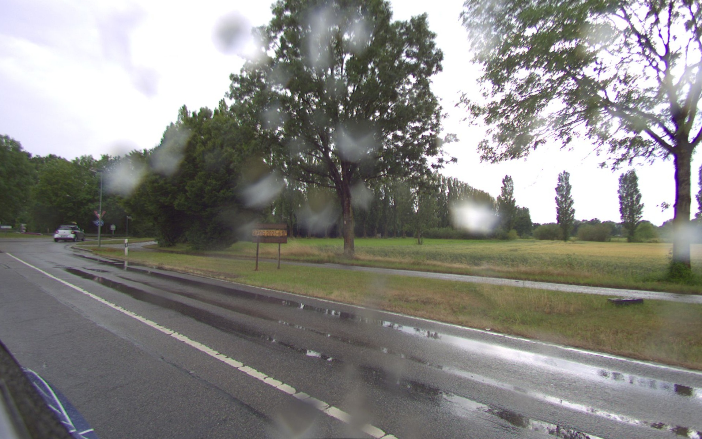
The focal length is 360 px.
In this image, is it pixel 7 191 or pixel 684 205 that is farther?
pixel 7 191

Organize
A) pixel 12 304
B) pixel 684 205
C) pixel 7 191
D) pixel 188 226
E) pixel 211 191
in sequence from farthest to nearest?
pixel 7 191, pixel 188 226, pixel 211 191, pixel 684 205, pixel 12 304

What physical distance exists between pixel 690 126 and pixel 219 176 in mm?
23652

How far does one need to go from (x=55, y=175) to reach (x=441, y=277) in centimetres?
7095

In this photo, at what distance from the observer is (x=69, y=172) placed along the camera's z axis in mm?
63030

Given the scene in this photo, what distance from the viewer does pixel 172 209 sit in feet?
88.1

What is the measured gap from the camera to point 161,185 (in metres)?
25.3

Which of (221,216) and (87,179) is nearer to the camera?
(221,216)

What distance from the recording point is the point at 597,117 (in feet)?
27.3

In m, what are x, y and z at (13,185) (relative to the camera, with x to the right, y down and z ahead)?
(-34.69, -3.30, 38.07)

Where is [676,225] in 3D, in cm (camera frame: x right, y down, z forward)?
(1069, 23, 1178)

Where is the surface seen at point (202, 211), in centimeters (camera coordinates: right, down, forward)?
(-1023, -47, 2607)

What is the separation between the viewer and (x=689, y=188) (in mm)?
11553

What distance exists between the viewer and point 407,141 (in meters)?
19.2

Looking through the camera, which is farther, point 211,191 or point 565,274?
point 211,191

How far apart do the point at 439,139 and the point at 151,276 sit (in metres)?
14.2

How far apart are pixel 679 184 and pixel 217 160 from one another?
84.2 ft

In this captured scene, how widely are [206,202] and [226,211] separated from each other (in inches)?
54.5

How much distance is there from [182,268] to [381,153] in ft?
38.0

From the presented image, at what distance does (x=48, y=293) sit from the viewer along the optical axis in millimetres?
8190

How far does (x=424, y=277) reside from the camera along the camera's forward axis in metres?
12.0

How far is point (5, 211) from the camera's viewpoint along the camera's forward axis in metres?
39.2

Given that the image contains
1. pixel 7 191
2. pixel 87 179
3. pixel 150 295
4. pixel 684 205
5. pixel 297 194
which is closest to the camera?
pixel 684 205
